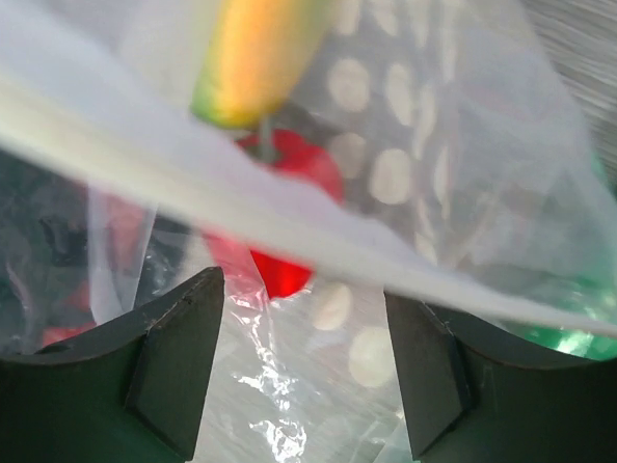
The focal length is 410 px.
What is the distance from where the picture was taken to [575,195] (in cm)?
21.1

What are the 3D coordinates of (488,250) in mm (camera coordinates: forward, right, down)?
(232, 103, 11)

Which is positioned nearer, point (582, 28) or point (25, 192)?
point (582, 28)

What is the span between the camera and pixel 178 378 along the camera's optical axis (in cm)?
10.0

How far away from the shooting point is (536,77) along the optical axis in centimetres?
20.5

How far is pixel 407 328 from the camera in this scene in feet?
0.375

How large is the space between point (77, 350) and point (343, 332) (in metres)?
0.218

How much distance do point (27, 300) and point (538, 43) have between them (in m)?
0.355

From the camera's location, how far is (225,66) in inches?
7.40

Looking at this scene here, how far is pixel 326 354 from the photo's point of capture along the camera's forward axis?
282mm

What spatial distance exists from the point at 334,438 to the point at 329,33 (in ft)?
0.884

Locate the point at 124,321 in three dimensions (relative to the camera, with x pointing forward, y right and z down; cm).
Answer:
(9.2, -4.2, 2.0)

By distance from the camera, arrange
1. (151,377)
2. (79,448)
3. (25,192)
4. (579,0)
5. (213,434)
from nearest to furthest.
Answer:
(79,448), (151,377), (579,0), (25,192), (213,434)

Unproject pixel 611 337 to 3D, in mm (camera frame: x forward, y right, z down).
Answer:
(214, 161, 57)

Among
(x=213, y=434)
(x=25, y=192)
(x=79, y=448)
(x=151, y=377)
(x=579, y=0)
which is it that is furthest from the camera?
(x=213, y=434)

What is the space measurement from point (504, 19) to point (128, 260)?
0.274m

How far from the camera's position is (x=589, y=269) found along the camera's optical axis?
0.216 meters

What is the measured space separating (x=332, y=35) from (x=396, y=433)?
0.256 metres

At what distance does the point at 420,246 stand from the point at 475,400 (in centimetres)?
17.9

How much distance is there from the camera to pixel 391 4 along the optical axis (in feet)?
0.701

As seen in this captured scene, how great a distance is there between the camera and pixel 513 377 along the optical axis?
0.056 metres

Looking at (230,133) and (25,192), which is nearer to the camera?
(230,133)
